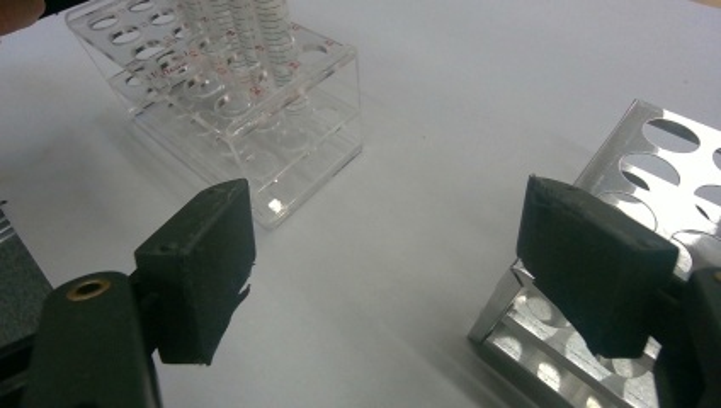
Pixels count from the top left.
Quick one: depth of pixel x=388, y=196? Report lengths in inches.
8 in
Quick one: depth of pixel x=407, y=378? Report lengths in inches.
6 in
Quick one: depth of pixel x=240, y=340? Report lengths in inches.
7 in
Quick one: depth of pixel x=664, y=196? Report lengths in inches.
5 in
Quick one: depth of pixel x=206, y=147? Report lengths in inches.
10 in
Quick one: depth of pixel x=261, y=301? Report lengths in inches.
7 in
